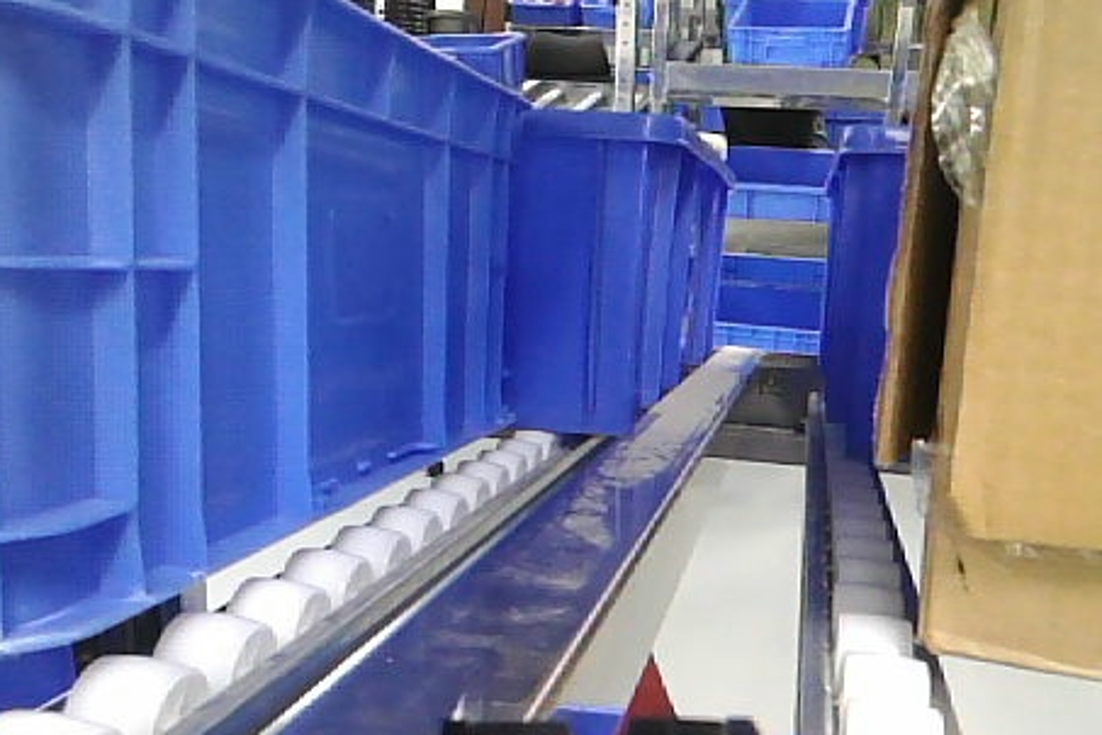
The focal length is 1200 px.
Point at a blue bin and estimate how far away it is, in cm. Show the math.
Position in the image: (621, 193)
Endpoints: (601, 431), (626, 116)
Apparent span = √((626 − 601)² + (431 − 116)²) = 316 px
Actual span ≈ 16.2 cm
Depth = focal length × actual span ÷ apparent span = 1200 × 16.2 ÷ 316 = 61.5 cm
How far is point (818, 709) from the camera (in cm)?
32.1
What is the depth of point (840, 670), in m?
0.323
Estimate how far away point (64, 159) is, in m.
0.261
